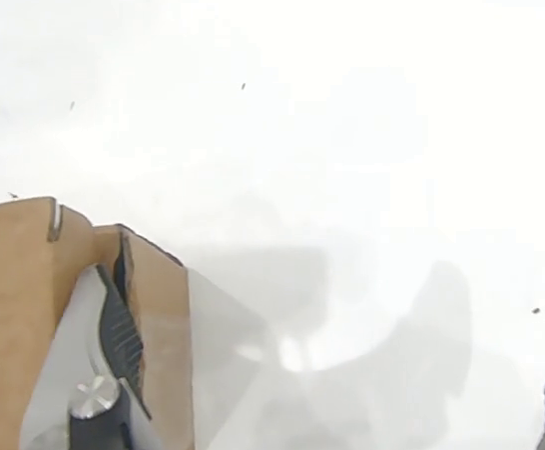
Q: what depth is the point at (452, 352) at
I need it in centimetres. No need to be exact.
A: 20 centimetres
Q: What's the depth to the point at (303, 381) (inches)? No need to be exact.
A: 8 inches
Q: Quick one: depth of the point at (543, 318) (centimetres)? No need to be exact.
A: 20 centimetres
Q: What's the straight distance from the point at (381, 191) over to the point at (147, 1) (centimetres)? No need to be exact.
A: 15 centimetres
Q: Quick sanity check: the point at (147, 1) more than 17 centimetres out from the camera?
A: Yes
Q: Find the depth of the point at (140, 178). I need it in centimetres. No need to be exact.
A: 22 centimetres
